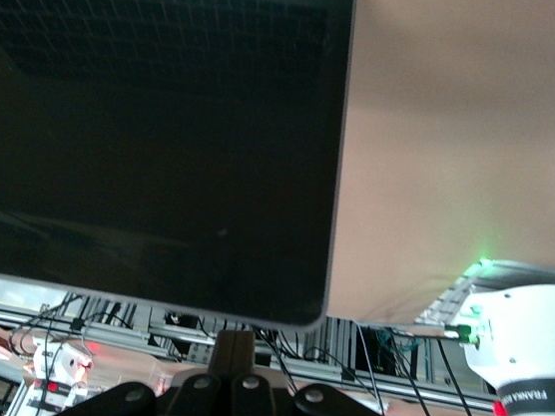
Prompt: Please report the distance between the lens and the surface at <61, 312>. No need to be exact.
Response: 1251 millimetres

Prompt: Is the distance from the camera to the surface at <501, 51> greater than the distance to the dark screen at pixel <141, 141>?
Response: yes

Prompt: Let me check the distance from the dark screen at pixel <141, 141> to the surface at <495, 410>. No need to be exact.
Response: 631 millimetres

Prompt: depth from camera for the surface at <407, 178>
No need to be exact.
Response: 367 millimetres

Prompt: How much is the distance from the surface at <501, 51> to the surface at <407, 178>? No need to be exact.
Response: 135 millimetres

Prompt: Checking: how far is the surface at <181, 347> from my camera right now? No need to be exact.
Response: 1275 millimetres

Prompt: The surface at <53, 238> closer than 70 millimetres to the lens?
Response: no

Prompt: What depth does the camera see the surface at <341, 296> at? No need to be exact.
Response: 602 millimetres

